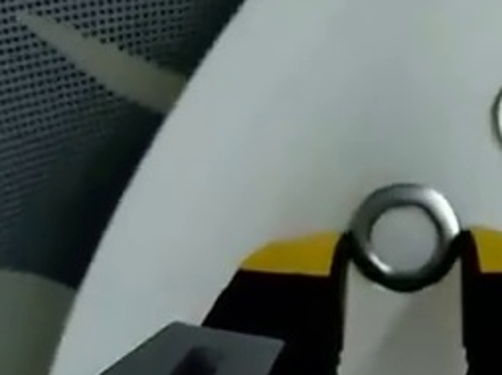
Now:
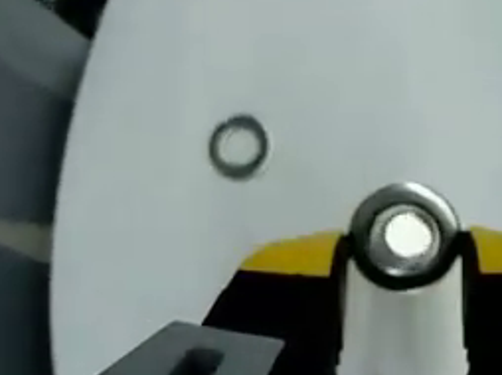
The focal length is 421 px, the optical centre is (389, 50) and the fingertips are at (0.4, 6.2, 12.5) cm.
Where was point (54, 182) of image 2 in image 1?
[217, 27]
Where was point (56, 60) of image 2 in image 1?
out of view
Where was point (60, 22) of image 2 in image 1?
out of view
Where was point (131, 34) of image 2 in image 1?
out of view
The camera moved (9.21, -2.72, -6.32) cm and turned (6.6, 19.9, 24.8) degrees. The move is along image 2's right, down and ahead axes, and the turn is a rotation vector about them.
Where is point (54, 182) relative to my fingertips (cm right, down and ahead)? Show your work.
Same point in image 1: (217, 27)
Lens distortion: too large to triangulate
Estimated depth ~ 22.4 cm
Right of the camera ~ -24.5 cm
Down from the camera ~ 9.7 cm
Offset = (right, down, depth) - fingertips = (-24.5, 9.7, 22.4) - (0.4, 6.2, 12.5) = (-24.9, 3.5, 9.9) cm
Between the fingers? no
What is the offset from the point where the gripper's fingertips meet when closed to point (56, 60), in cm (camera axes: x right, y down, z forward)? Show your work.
Same point in image 1: out of view, so can't triangulate
Estimated depth ~ 22.0 cm
Right of the camera ~ -22.6 cm
Down from the camera ~ 0.6 cm
Offset = (right, down, depth) - fingertips = (-22.6, 0.6, 22.0) - (0.4, 6.2, 12.5) = (-23.0, -5.6, 9.5) cm
Between the fingers? no
